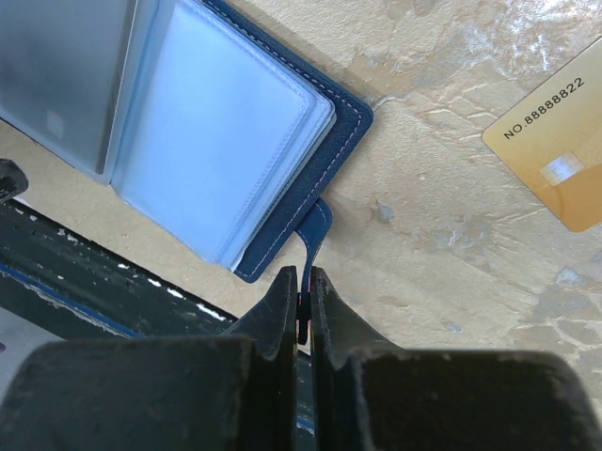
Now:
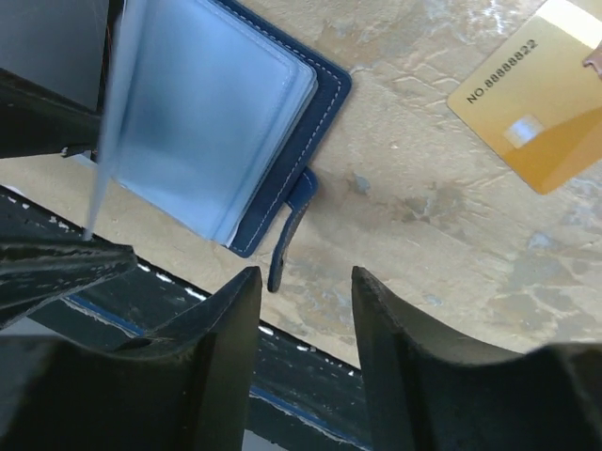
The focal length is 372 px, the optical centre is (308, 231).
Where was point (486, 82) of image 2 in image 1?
[526, 118]
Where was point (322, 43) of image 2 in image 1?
[351, 71]
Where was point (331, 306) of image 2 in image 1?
hidden
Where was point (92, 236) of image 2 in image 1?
[102, 250]
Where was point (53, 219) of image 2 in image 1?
[61, 231]
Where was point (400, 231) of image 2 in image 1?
[422, 260]
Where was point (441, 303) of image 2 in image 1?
[460, 330]
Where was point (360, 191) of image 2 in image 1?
[384, 219]
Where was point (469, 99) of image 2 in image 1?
[506, 134]
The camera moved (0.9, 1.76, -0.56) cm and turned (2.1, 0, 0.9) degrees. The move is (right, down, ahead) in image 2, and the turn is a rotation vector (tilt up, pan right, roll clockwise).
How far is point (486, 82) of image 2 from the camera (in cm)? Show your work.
Same point in image 1: (526, 118)
Lens distortion: small
Corrected for the turn = (526, 118) rotated by (-2.1, 0, -0.9) degrees = (522, 129)
Shift in y = 129 − 82 = 47 px
Pixels from centre = 129 − 231 = -102 px
Depth = (focal length × move down − pixels from centre × move ahead) ÷ shift = (372 × 1.76 − (-102) × (-0.56)) ÷ 47 = (654.72 − 57.12) ÷ 47 = 597.6 ÷ 47 = 12.7 cm
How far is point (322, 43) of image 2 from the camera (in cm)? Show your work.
Same point in image 1: (351, 71)
Lens distortion: small
Corrected for the turn = (351, 71) rotated by (-2.1, 0, -0.9) degrees = (348, 86)
Shift in y = 86 − 43 = 43 px
Pixels from centre = 86 − 231 = -145 px
Depth = (focal length × move down − pixels from centre × move ahead) ÷ shift = (372 × 1.76 − (-145) × (-0.56)) ÷ 43 = (654.72 − 81.2) ÷ 43 = 573.52 ÷ 43 = 13.3 cm
